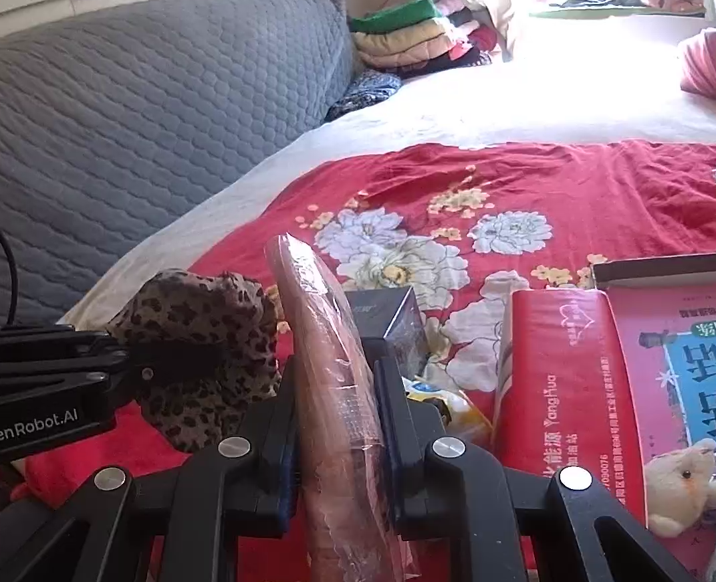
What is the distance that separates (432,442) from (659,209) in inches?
19.78

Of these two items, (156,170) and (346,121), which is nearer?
(156,170)

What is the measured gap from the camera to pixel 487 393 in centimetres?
28.8

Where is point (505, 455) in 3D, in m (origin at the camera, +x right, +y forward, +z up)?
(0.065, 0.164, -0.073)

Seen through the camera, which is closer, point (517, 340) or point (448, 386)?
point (517, 340)

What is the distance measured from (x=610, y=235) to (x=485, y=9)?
241.8cm

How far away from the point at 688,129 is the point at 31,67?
1.310 meters

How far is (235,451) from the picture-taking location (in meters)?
0.077

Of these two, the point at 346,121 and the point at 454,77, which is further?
the point at 454,77

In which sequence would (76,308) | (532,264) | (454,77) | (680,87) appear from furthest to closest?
(454,77)
(680,87)
(76,308)
(532,264)

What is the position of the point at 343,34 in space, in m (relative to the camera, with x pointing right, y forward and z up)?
(-0.057, 1.619, 1.160)

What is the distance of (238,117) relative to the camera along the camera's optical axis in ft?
3.408

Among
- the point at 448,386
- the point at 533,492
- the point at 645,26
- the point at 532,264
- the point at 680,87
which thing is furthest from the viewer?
the point at 645,26

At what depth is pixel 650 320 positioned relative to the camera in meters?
0.285

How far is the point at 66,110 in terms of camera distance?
1.998 feet

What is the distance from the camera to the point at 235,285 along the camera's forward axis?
154 millimetres

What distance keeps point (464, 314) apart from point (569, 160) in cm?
39.3

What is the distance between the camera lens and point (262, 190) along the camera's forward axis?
2.747ft

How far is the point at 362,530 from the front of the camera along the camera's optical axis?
78mm

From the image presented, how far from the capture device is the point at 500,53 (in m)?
2.129

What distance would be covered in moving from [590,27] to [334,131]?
88.27 inches

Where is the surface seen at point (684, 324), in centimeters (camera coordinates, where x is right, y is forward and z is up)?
(27.5, 26.7, -3.4)

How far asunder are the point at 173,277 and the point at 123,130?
2.612ft
